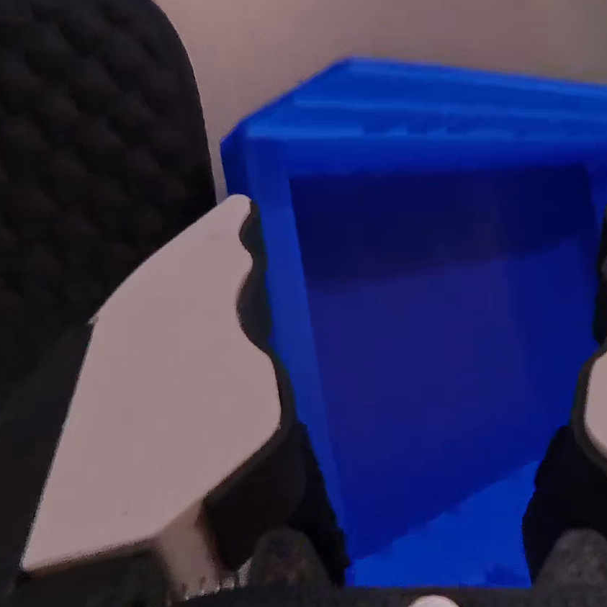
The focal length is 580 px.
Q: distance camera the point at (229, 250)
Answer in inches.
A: Around 4.3 inches.
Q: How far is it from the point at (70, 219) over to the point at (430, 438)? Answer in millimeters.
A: Around 196 millimeters.
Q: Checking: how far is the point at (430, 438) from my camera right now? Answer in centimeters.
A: Around 30.7 centimeters.
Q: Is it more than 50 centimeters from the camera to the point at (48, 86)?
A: No.
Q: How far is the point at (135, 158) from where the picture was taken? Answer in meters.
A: Around 0.229 meters.
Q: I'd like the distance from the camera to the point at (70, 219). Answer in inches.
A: Around 8.7 inches.
